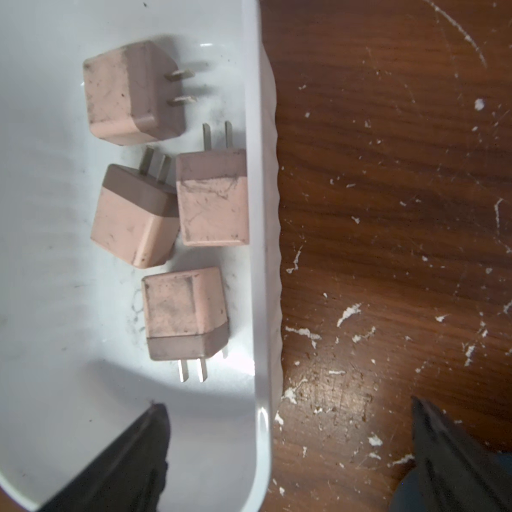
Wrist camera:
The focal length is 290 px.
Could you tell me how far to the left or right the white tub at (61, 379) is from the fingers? It's 0.140 meters to the left.
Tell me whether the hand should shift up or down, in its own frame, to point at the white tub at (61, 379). You'd move down.
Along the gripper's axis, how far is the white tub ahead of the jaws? 0.067 meters.
